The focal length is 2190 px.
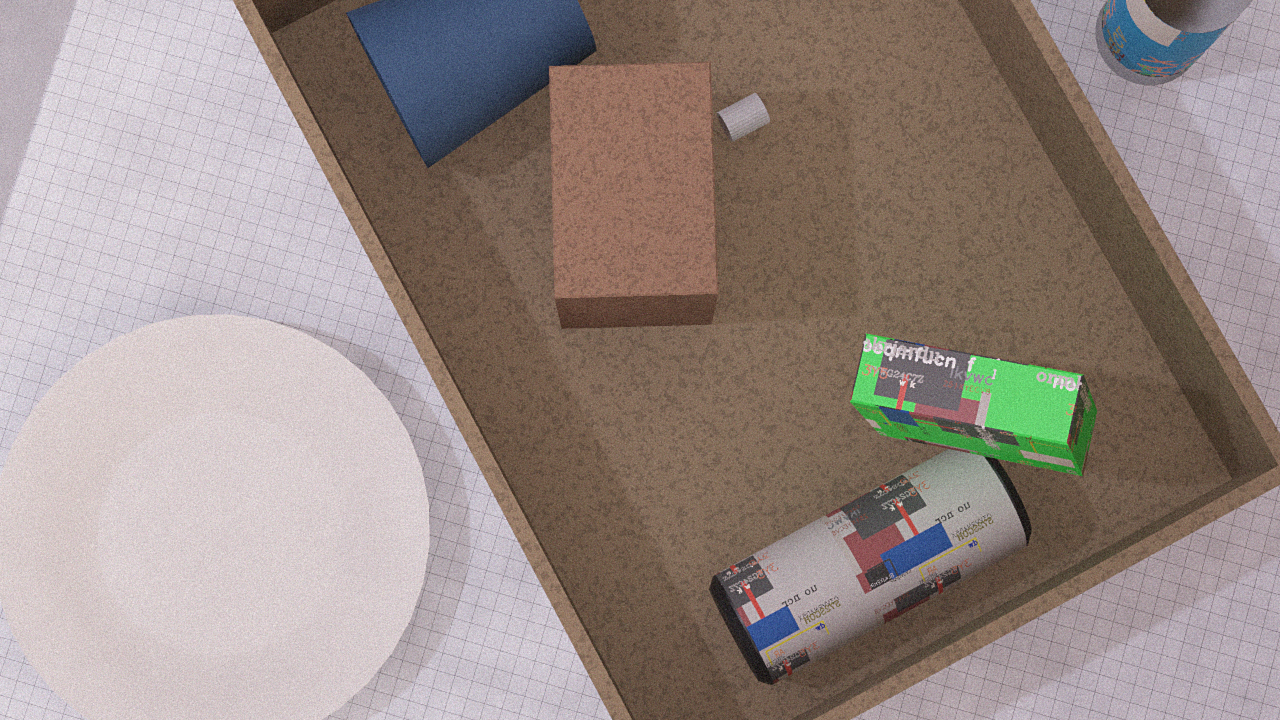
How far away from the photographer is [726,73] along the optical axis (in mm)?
1006

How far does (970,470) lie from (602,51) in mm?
257

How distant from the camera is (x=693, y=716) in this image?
3.174ft

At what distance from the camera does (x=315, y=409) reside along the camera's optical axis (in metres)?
0.977

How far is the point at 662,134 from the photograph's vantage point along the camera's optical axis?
91.2 cm

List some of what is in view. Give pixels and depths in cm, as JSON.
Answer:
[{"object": "plate", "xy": [211, 526], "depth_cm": 97.7}, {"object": "cup", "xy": [466, 60], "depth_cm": 93.5}]

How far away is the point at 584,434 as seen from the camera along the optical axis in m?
0.984

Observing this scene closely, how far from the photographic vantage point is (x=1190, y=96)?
1.008 metres

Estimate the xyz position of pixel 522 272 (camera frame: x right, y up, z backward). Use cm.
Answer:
(-5.3, 4.0, -99.3)

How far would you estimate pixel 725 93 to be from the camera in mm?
1004

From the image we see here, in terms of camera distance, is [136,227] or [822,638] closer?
[822,638]

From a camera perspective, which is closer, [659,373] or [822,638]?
[822,638]

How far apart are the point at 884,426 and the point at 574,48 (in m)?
0.212

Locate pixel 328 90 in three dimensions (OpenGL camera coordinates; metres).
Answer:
(-0.143, 0.123, -1.004)

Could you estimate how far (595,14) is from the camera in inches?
39.73

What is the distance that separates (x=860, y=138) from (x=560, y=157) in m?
0.163

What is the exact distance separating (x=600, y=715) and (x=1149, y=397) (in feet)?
0.932
